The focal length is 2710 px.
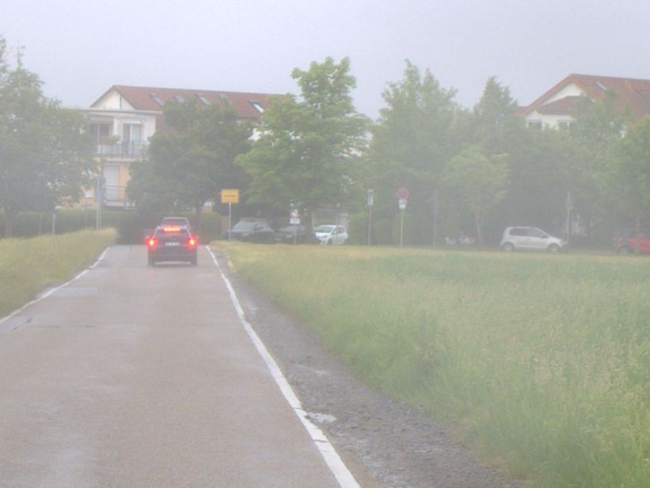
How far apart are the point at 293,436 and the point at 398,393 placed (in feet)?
21.9

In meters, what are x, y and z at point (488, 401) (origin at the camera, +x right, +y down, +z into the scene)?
(1.33, 1.27, 22.12)

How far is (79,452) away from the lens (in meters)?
18.9

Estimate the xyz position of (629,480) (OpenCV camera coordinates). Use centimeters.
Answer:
(170, 131, 1525)

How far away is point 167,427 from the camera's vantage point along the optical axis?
840 inches

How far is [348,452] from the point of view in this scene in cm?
1965

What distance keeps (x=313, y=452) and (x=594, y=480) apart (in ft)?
12.6

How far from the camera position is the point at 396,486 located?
17.4 metres

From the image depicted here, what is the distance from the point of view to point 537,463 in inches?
706

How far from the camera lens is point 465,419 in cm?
2281

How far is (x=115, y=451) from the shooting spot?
18863 millimetres

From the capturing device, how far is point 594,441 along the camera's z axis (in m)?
16.6

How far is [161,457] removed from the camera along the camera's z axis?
18800 millimetres

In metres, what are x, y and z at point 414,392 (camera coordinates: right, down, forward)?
(0.86, 1.42, 26.22)
